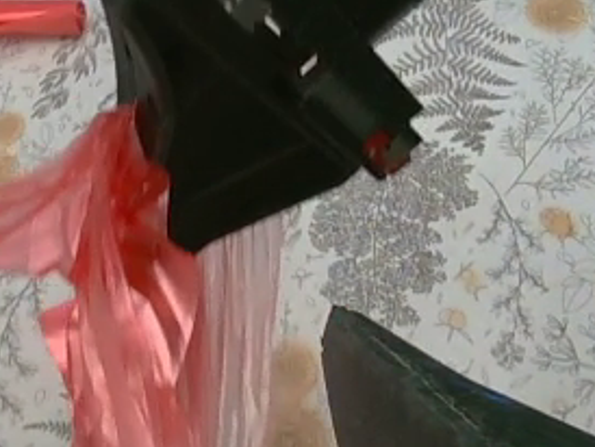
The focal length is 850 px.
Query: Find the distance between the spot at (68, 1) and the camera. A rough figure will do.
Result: Somewhere near 61 cm.
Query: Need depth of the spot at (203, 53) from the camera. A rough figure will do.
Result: Around 20 cm.
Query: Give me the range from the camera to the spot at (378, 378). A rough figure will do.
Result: It's 12 cm away.
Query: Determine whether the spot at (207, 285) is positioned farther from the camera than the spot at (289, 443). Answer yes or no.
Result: no
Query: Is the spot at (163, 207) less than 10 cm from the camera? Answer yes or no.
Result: no
